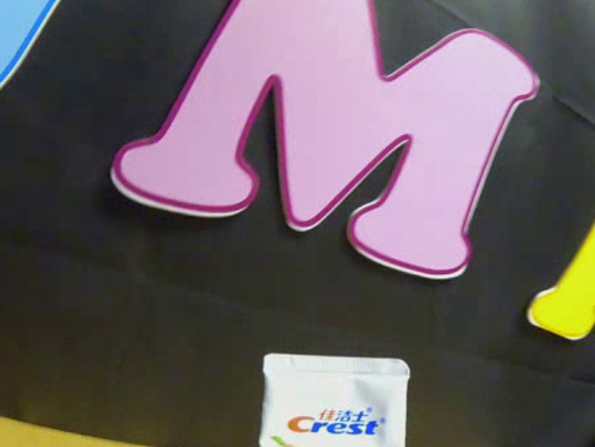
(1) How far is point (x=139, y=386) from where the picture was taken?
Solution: 39.5cm
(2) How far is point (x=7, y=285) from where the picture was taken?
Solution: 33.2cm
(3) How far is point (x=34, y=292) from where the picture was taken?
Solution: 34.2cm
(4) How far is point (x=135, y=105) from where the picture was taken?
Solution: 33.0cm
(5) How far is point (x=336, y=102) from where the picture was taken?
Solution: 37.2cm
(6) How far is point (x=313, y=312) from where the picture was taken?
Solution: 41.5cm
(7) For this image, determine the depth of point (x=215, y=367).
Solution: 40.9cm
